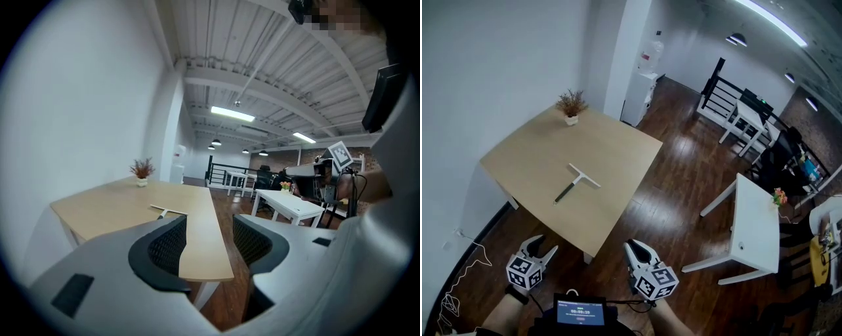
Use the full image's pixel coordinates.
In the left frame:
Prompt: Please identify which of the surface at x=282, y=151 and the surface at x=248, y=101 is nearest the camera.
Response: the surface at x=248, y=101

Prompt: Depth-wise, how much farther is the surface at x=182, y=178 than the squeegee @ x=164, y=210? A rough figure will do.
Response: ~6 feet

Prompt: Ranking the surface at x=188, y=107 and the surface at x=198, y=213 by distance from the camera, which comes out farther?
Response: the surface at x=188, y=107

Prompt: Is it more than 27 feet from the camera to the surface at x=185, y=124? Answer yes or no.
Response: no

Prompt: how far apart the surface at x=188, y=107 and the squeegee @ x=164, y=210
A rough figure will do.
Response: ~12 feet

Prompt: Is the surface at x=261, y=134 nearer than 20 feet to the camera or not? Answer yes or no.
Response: yes

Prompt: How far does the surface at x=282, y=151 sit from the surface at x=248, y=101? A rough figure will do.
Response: ~14 feet

